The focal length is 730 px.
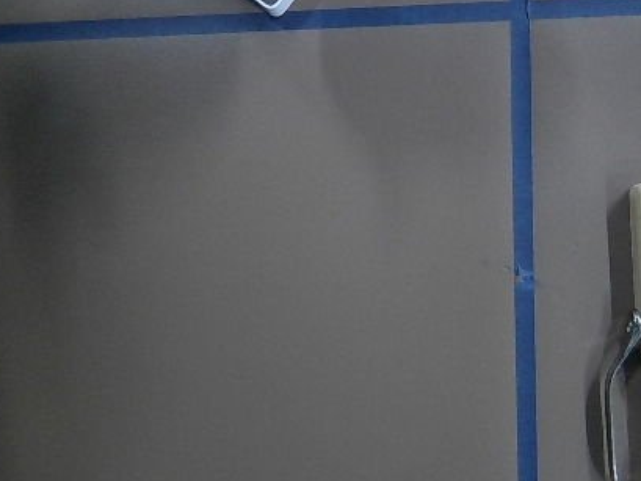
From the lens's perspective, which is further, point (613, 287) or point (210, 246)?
point (210, 246)

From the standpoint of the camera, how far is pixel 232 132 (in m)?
0.386

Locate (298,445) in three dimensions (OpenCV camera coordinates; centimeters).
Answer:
(-1.1, 10.7, 38.0)

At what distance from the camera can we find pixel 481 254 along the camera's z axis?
365 millimetres

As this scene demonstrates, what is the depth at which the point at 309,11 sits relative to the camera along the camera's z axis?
0.380 meters

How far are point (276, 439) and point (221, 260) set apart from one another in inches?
3.84

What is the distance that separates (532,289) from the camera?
1.185ft

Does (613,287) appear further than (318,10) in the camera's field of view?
No

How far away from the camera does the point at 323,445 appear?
1.241 ft

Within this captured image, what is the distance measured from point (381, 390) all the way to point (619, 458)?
124 mm

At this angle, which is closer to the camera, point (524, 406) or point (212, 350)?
point (524, 406)

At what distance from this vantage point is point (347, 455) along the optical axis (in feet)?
1.235

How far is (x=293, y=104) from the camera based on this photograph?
381 millimetres

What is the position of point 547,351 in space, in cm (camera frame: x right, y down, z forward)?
(11.5, 5.6, 36.0)

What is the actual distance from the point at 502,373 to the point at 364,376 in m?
0.070

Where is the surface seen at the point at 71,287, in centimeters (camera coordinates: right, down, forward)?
(-13.2, 2.5, 39.9)

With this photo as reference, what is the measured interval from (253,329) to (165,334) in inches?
1.85

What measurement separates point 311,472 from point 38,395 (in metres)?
0.152

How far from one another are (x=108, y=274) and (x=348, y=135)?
0.482 feet

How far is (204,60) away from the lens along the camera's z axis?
0.388 metres

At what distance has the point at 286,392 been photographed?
381 mm
